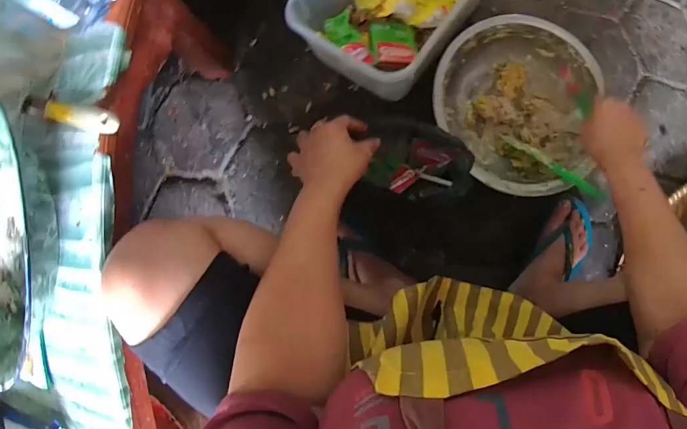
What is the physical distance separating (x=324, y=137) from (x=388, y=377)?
0.911ft

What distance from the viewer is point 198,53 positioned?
0.605 metres

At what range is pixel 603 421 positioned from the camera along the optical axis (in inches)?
6.77

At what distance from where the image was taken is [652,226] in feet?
0.985

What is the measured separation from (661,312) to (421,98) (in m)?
0.467

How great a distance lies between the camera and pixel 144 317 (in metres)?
0.330

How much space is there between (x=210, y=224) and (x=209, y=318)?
0.327 feet

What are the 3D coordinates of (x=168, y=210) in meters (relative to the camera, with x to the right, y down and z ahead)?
(-0.327, -0.009, 0.705)

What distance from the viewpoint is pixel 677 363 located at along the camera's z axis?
20.6cm

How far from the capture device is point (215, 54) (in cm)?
66.0

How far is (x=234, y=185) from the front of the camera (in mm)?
685

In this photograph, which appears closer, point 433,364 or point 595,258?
point 433,364

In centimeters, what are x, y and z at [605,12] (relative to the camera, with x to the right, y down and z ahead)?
(46.7, -39.7, 58.1)

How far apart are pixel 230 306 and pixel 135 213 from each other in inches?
18.62

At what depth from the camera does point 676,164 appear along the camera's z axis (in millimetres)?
567

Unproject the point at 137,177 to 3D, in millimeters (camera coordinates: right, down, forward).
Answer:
(-398, -71, 702)

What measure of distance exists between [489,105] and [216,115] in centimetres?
47.0

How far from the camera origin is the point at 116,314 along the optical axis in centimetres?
34.6

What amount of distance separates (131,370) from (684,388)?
53.3 cm
